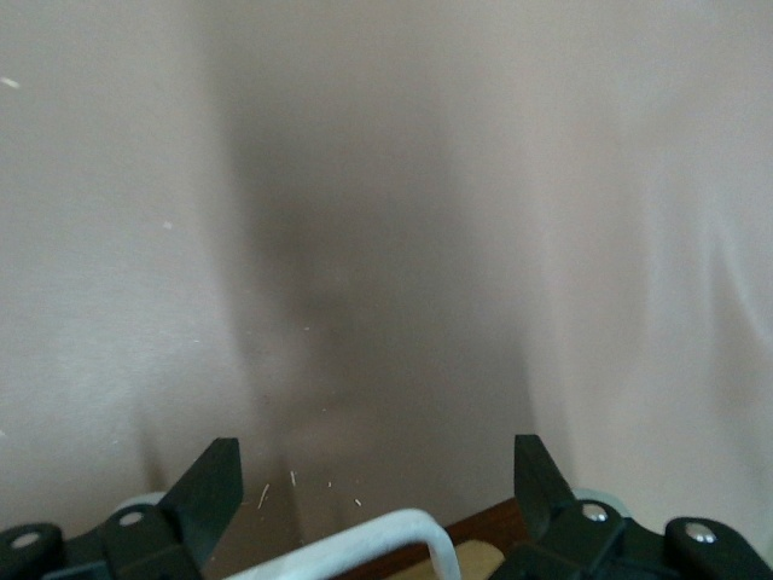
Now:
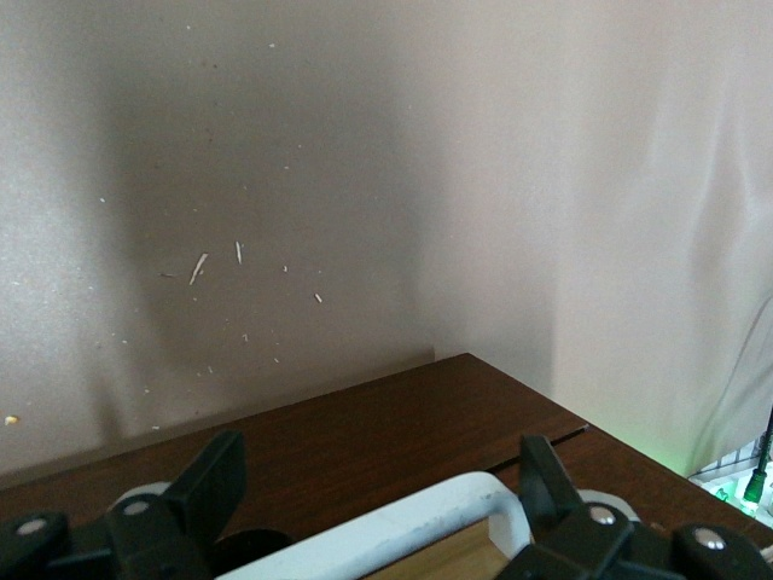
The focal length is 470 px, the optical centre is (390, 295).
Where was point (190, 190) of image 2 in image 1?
[257, 442]
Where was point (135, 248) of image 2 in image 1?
hidden
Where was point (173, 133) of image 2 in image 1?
[243, 405]
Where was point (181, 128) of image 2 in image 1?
[249, 400]
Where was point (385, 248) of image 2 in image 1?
[411, 456]
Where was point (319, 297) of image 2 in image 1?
[360, 505]
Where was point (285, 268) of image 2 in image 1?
[331, 486]
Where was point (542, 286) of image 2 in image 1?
[560, 462]
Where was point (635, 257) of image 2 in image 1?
[653, 419]
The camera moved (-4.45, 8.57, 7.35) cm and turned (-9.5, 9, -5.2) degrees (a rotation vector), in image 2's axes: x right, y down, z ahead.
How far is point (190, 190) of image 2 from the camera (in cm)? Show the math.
In image 1: (257, 442)
Lens distortion: small
Corrected for the turn = (257, 442) rotated by (9.5, -9, 5.2) degrees = (169, 350)
Disparity in y = 350 - 190 = 160 px
Pixels from centre = 350 - 295 = 55 px
Depth = (focal length · move down - pixels from centre · move ahead) / disparity = (470 · 8.57 - 55 · 7.35) / 160 = (4027.9 - 404.25) / 160 = 3623.65 / 160 = 22.6 cm
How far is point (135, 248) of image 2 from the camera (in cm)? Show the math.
In image 1: hidden, so can't triangulate
Estimated depth ≈ 21.8 cm
